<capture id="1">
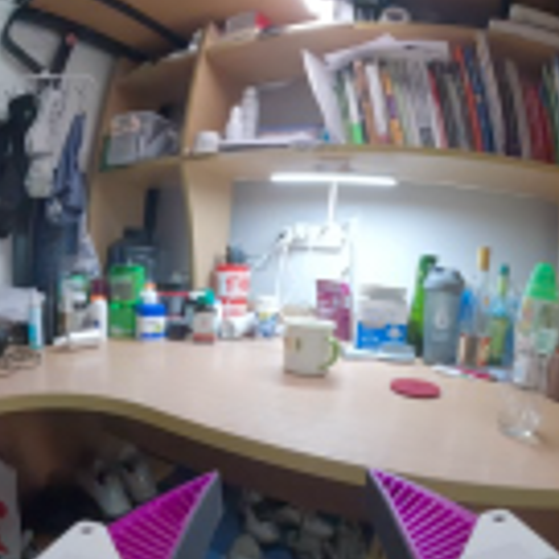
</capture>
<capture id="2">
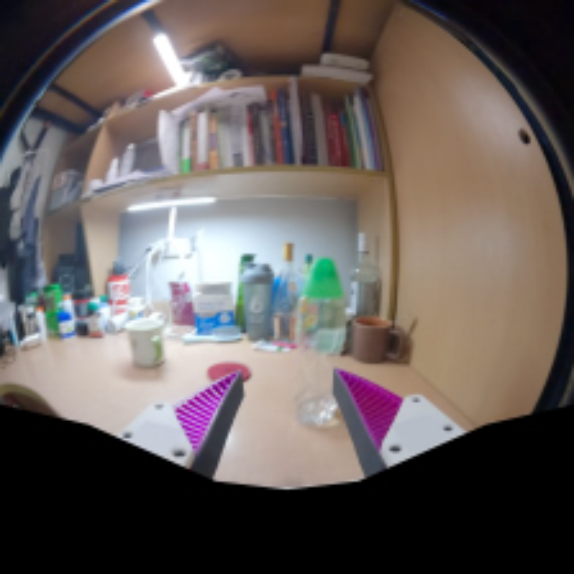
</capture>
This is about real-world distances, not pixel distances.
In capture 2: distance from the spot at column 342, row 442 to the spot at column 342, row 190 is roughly 0.656 m
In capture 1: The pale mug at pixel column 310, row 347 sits 0.612 m from the camera.
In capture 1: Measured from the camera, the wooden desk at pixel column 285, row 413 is 0.441 m away.
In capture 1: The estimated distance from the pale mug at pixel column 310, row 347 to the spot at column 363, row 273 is 0.528 m.
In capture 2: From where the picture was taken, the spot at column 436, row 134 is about 0.278 m away.
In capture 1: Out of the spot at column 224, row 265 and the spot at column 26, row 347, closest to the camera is the spot at column 26, row 347.
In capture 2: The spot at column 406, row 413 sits 0.081 m from the camera.
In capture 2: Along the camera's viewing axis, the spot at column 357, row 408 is 0.099 m out.
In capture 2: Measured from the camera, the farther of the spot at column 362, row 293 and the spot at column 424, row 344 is the spot at column 362, row 293.
